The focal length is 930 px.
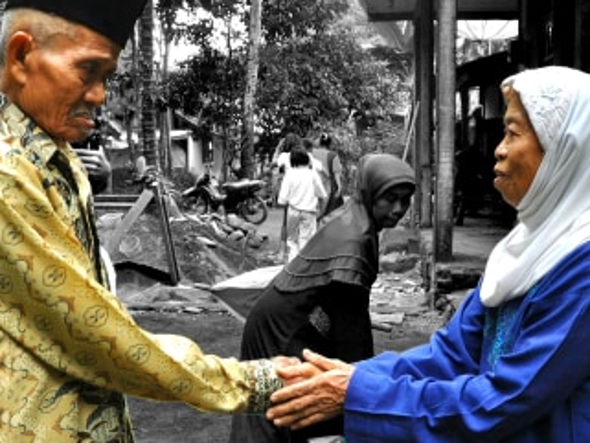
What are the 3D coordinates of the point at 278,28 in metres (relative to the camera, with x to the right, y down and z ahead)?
(-0.47, -5.50, 26.79)

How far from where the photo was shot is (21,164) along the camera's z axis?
1.85 meters

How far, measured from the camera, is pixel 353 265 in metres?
4.38

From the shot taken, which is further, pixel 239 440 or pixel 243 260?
pixel 243 260

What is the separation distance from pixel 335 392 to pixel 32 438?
2.37 ft

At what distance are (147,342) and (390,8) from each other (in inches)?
577

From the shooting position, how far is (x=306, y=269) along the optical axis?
453 centimetres

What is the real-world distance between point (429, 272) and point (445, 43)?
2.71 m

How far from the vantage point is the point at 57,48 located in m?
1.96

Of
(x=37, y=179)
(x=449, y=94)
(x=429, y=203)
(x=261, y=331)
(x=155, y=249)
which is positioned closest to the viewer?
(x=37, y=179)

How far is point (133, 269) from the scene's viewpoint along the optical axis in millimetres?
11747

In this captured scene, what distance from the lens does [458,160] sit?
16.6 m

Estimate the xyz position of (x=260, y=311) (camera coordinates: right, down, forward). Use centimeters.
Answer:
(-18, 45, 468)

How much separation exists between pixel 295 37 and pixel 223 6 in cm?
270

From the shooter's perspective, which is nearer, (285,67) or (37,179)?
(37,179)

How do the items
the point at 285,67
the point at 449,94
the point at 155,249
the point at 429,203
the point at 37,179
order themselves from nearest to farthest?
1. the point at 37,179
2. the point at 449,94
3. the point at 155,249
4. the point at 429,203
5. the point at 285,67

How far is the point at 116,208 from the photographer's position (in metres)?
13.6

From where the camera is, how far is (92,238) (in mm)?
2089

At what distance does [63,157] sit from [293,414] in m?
0.82

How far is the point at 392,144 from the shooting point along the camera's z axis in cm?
2896

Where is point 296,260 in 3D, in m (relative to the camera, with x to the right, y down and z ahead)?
(0.01, 0.19, 4.65)

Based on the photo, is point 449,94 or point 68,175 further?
point 449,94

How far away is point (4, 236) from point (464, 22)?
18316 millimetres
